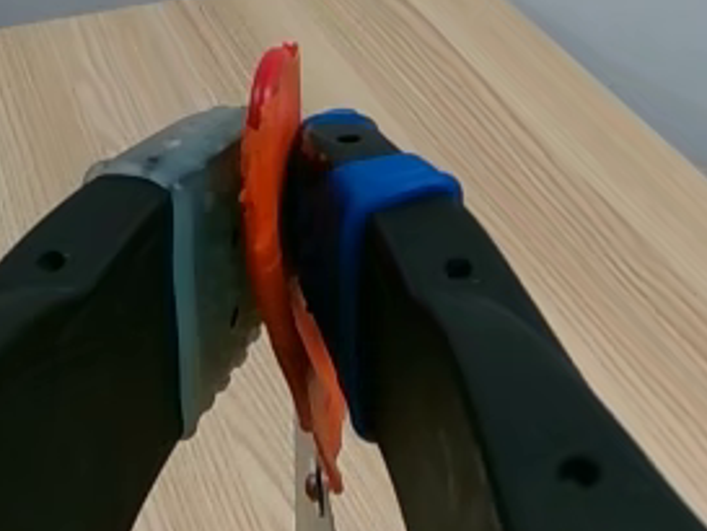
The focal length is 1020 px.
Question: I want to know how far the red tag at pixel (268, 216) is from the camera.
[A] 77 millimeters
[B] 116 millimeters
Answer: [B]

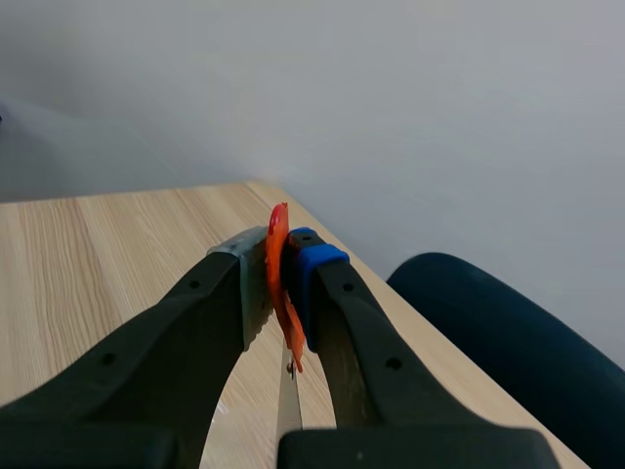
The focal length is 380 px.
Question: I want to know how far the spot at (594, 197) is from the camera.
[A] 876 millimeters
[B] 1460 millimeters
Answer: [A]

